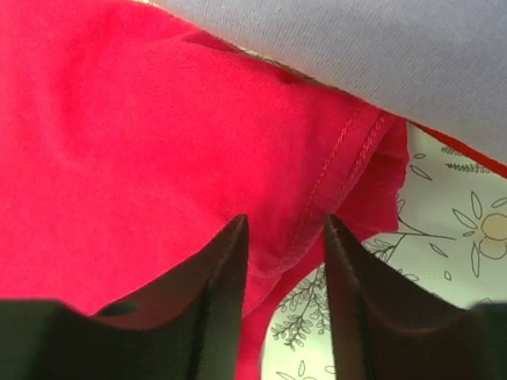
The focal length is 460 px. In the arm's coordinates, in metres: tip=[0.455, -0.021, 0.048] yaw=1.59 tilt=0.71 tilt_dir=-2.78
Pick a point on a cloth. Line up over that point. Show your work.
Cloth: at (96, 134)
Where the gripper would land: (291, 217)
Error right in the picture ≈ -0.088 m
Error up in the picture ≈ 0.024 m
Picture right, in the arm's axes = (cos(yaw), sin(yaw)) = (cos(1.59), sin(1.59)) = (-0.019, 1.000)
Picture up, in the arm's axes = (-sin(yaw), cos(yaw)) = (-1.000, -0.019)
Move = error right × picture right + error up × picture up = -0.088 × (-0.019, 1.000) + 0.024 × (-1.000, -0.019) = (-0.022, -0.088) m
Goal = tip + move = (0.455, -0.021) + (-0.022, -0.088) = (0.433, -0.109) m
Length of the move = √((-0.022)² + (-0.088)²) = 0.091 m
Lined up to begin with (within 0.02 m)? 0.091 ≥ 0.02, so no
